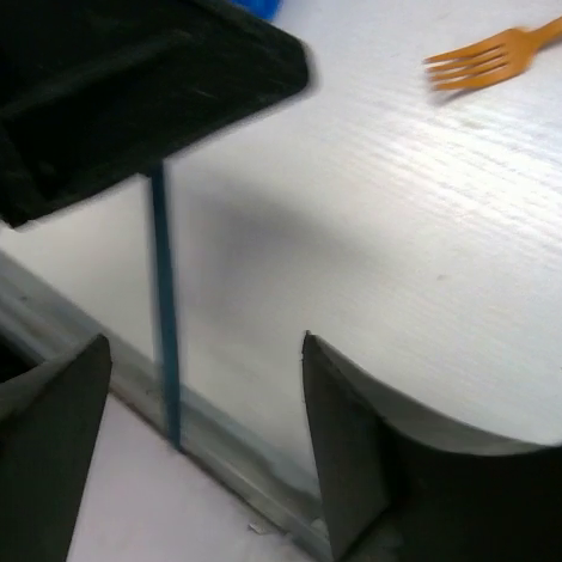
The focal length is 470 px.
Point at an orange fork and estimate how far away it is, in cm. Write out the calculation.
Location: (476, 66)
Edge pixels: (514, 28), (528, 67)
Size in pixels = sqrt((528 - 514)^2 + (67 - 28)^2) = 41 px
Real size ≈ 2.0 cm
Depth = focal length * real size / size in pixels = 470 * 2.0 / 41 = 22.9 cm
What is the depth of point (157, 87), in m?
0.115
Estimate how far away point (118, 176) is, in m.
0.119
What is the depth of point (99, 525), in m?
0.337
